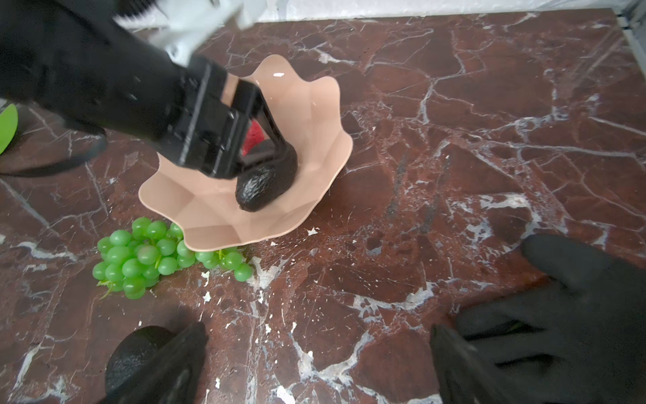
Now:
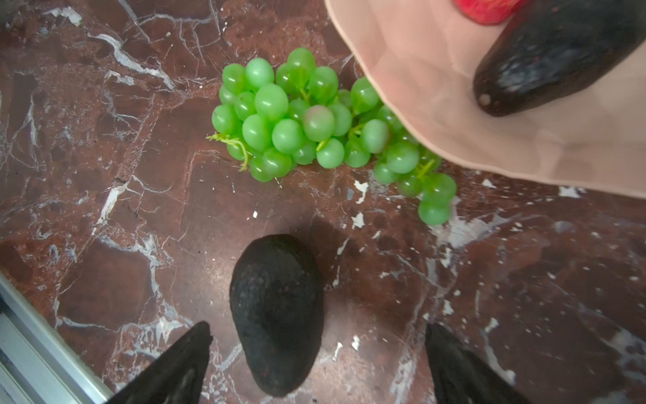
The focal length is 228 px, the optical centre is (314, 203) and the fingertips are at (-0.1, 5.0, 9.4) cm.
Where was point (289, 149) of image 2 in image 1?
[136, 274]
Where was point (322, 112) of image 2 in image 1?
[147, 249]
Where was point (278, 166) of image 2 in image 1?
[134, 286]
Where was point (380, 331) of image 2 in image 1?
[232, 366]
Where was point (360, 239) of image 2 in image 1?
[210, 308]
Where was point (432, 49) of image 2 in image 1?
[229, 184]
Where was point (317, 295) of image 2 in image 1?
[165, 356]
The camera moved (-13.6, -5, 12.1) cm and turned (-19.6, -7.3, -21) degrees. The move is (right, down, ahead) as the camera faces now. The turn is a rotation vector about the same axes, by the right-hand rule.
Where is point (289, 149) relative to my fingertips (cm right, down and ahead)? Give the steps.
Same point in image 1: (136, 274)
Lens distortion: small
Without the rotation = (136, 274) rotated by (19.6, 7.3, 21) degrees = (180, 136)
Parallax in x = 180 - 289 = -109 px
Pixels from centre = 180 - 314 = -134 px
Depth = (focal length × move right - pixels from centre × move ahead) / parallax = (228 × (-13.6) - (-134) × 12.1) / (-109) = (-3100.8 - (-1621.4)) / (-109) = -1479.4 / (-109) = 13.6 cm
Right of the camera ≈ -1.5 cm
Down from the camera ≈ -3.0 cm
From the fingertips = (right, down, depth) - fingertips = (-1.5, -3.0, 13.6) - (-0.1, 5.0, 9.4) = (-1.4, -8.0, 4.2) cm
Is that point where the fingertips would close? no
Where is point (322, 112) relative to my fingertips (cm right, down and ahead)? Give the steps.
Same point in image 1: (147, 249)
Lens distortion: small
Without the rotation = (147, 249) rotated by (19.6, 7.3, 21) degrees = (192, 116)
Parallax in x = 192 - 322 = -130 px
Pixels from centre = 192 - 314 = -122 px
Depth = (focal length × move right - pixels from centre × move ahead) / parallax = (228 × (-13.6) - (-122) × 12.1) / (-130) = (-3100.8 - (-1476.2)) / (-130) = -1624.6 / (-130) = 12.5 cm
Right of the camera ≈ 0.4 cm
Down from the camera ≈ -4.6 cm
From the fingertips = (right, down, depth) - fingertips = (0.4, -4.6, 12.5) - (-0.1, 5.0, 9.4) = (0.5, -9.6, 3.1) cm
Is that point where the fingertips would close? no
